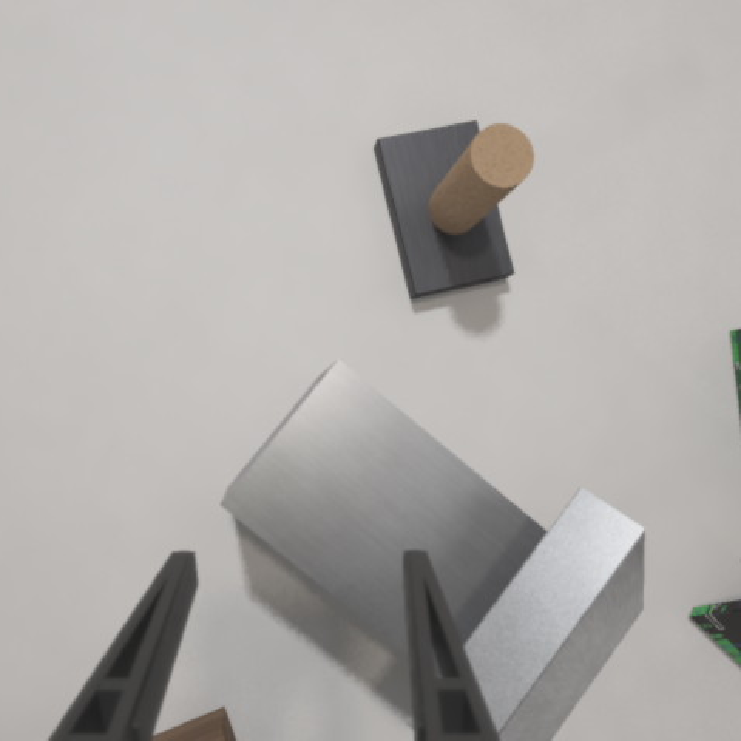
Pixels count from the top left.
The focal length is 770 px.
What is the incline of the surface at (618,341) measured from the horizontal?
Around 0°
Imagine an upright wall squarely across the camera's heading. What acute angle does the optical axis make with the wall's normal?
Around 81°
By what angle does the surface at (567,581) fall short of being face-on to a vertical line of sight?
Around 33°
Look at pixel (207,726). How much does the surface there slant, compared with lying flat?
Around 90°
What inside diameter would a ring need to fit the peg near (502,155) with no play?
Around 2.3cm
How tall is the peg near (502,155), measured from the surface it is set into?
Around 6.6cm
